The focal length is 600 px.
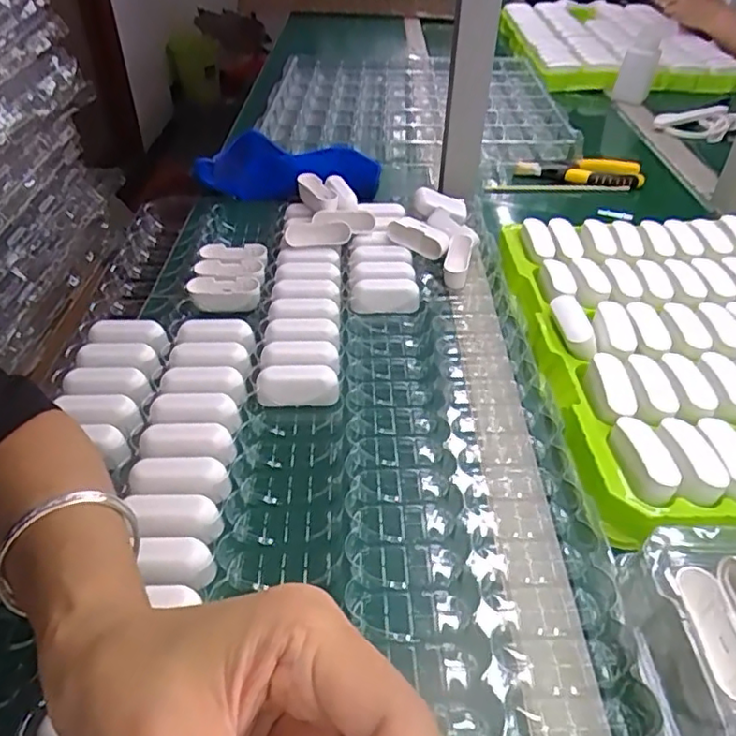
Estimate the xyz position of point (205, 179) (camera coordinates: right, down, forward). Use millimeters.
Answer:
(-197, -228, 730)

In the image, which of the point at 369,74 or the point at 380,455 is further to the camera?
the point at 369,74

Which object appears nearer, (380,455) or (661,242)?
(380,455)

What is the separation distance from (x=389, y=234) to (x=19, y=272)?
2.213 ft

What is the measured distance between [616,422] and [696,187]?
1.650 feet

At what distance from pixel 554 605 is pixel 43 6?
1.149 meters

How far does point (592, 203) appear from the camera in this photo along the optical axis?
817 millimetres

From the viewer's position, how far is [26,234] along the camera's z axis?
985 mm

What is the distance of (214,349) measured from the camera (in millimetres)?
494

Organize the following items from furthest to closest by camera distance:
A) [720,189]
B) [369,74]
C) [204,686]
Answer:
1. [369,74]
2. [720,189]
3. [204,686]

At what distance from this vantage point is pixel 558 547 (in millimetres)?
383

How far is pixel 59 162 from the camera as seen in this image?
1.076 meters

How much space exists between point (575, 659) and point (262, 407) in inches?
10.83

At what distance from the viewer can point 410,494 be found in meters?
0.413

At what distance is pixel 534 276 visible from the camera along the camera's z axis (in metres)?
0.591

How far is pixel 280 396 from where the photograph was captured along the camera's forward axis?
1.532 feet

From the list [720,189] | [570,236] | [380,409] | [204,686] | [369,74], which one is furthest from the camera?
[369,74]

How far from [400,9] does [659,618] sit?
5.471ft

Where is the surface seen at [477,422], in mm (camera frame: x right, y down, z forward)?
(84, 42, 467)

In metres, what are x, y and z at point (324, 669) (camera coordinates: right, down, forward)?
(-0.011, 0.076, 0.153)

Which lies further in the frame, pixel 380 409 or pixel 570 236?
pixel 570 236

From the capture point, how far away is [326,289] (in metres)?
0.560

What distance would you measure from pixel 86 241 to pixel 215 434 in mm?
902
